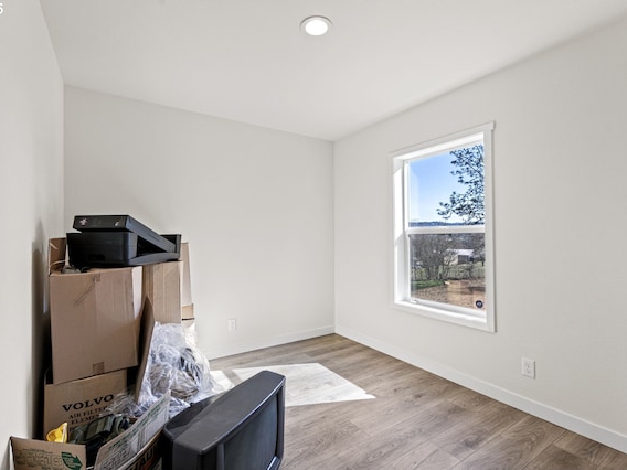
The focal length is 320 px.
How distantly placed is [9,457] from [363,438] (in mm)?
1699

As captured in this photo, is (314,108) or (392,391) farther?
(314,108)

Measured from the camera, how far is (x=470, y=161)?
275 cm

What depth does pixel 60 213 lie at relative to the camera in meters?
2.29

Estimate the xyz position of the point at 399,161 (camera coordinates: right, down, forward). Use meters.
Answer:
(0.87, -0.75, 3.32)

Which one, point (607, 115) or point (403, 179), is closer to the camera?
point (607, 115)

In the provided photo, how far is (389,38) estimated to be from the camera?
2.00 metres

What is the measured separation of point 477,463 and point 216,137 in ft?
10.6

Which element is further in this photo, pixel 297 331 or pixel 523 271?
pixel 297 331

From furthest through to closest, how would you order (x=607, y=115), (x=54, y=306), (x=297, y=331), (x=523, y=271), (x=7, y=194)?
(x=297, y=331)
(x=523, y=271)
(x=607, y=115)
(x=54, y=306)
(x=7, y=194)

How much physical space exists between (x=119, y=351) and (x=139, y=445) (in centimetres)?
45

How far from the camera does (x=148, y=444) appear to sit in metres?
1.05

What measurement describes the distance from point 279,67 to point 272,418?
2205mm

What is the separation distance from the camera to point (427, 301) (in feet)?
10.4

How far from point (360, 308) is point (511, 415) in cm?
173

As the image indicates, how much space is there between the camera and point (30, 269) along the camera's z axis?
1.31m

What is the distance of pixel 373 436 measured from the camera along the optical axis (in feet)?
6.59

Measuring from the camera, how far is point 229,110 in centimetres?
307

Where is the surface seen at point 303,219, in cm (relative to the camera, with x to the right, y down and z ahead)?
(-13, -19, 383)

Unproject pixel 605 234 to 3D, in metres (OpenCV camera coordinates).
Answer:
(1.71, 0.00, 1.94)

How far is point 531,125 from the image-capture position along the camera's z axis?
7.37ft

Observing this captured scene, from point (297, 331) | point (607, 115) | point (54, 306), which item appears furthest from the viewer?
point (297, 331)

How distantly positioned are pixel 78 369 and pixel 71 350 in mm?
83
